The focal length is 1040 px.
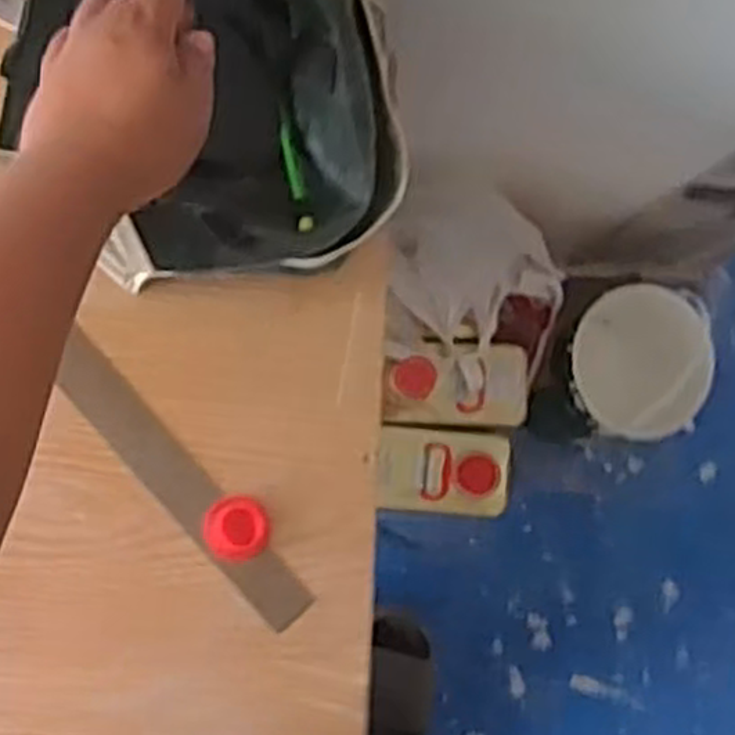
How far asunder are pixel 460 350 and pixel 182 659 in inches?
22.08

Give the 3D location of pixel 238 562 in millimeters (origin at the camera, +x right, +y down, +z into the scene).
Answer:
(-85, 130, 679)

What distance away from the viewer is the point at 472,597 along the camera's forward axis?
1.346m

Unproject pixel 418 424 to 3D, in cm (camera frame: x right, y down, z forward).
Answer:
(5.2, 6.2, 111.4)

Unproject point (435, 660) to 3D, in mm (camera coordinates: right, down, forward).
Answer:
(89, 380, 1328)

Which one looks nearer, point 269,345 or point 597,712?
point 269,345

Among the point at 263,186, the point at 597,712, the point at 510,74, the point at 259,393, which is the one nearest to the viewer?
the point at 263,186

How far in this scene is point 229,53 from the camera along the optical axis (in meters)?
0.648

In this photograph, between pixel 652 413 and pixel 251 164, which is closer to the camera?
pixel 251 164

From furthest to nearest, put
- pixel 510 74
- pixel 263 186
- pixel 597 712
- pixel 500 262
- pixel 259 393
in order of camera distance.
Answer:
pixel 597 712
pixel 500 262
pixel 510 74
pixel 259 393
pixel 263 186

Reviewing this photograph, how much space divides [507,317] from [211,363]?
579 mm

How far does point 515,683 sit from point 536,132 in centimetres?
68.2

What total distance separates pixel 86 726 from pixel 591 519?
88.1cm

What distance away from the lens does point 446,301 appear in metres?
1.124

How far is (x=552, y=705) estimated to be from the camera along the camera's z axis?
4.390 ft

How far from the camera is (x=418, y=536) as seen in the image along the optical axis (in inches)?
52.78

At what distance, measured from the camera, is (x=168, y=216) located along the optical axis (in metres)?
0.599

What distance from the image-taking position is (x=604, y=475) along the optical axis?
140.0 cm

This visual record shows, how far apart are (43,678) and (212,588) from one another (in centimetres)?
12.6

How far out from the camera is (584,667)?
135.5 centimetres

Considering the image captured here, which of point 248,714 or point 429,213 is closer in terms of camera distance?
point 248,714

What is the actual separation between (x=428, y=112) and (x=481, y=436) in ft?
1.090

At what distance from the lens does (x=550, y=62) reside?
100.2cm
